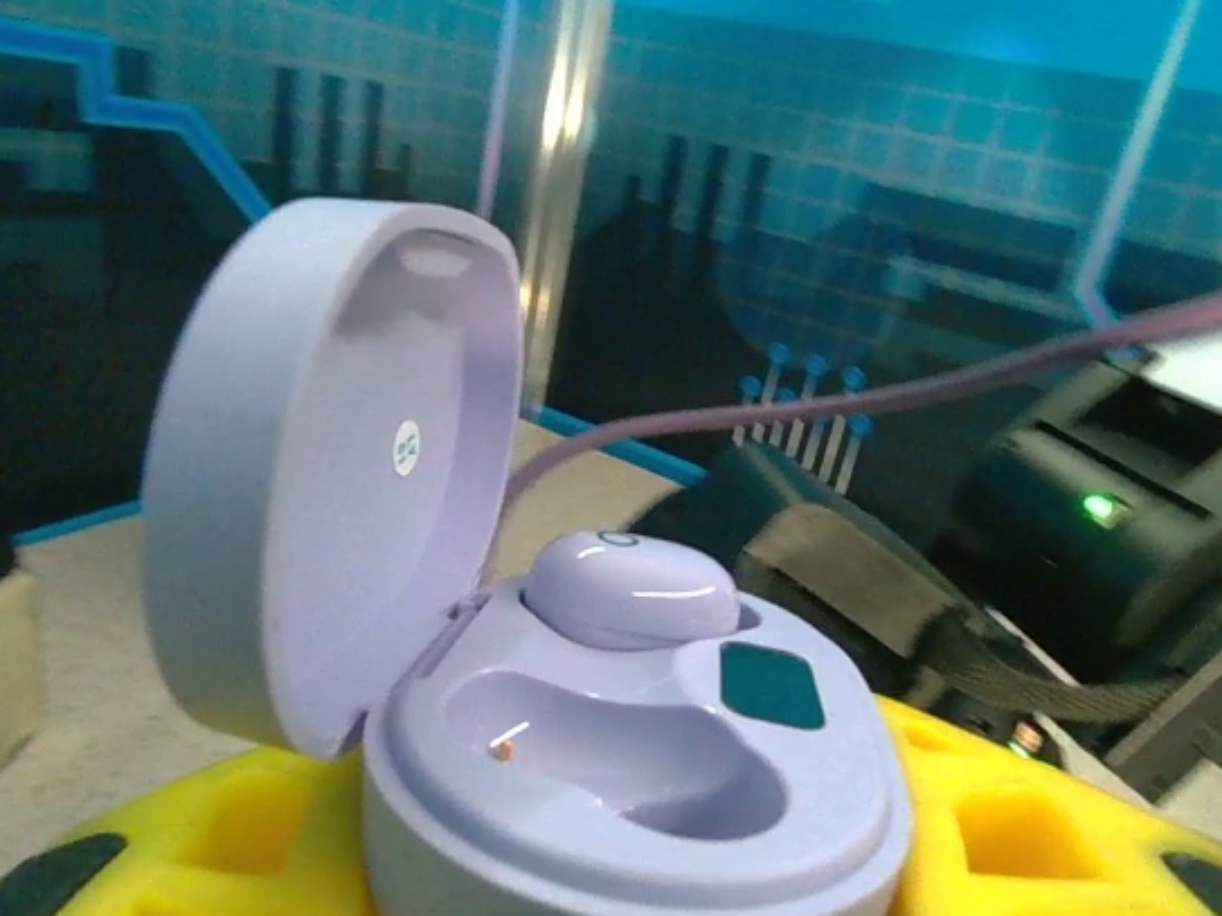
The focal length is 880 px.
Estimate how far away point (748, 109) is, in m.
0.79
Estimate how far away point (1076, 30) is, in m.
0.65
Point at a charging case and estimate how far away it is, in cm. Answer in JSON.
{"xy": [694, 809], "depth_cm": 6.2}
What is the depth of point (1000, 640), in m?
0.20
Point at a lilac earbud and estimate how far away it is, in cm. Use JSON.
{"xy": [617, 590], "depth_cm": 7.9}
